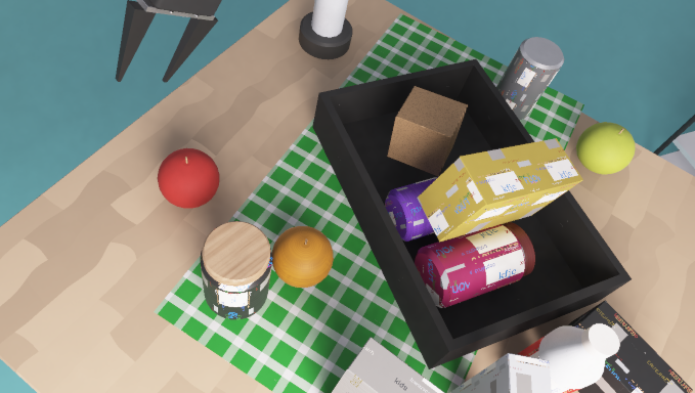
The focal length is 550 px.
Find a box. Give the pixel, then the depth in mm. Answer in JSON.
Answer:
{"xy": [497, 187], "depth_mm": 604}

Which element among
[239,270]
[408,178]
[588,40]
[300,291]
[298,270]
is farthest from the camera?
[588,40]

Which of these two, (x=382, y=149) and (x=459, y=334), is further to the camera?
(x=382, y=149)

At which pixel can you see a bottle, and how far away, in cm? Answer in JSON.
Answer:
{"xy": [574, 355], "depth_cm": 54.9}

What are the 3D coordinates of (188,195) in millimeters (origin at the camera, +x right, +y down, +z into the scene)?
(-195, -1, 670)

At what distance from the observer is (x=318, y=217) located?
2.444ft

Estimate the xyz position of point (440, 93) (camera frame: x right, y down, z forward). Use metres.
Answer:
(0.145, -0.161, 0.873)

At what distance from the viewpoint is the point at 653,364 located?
2.075 feet

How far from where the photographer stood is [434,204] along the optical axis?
650mm

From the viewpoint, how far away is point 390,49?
940mm

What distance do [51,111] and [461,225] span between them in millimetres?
1597

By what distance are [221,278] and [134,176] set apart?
25.8 cm

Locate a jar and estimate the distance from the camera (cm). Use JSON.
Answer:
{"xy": [475, 263], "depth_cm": 65.9}

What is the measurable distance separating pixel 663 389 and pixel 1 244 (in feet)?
2.549

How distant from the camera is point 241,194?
74.3cm

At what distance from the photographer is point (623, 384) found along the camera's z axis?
61.4 cm

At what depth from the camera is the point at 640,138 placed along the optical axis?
2.134m

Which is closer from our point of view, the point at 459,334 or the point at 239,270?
the point at 239,270

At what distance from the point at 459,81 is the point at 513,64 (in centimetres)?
8.2

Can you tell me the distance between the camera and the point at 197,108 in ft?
2.643

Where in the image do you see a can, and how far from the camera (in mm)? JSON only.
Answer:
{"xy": [529, 74], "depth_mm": 813}
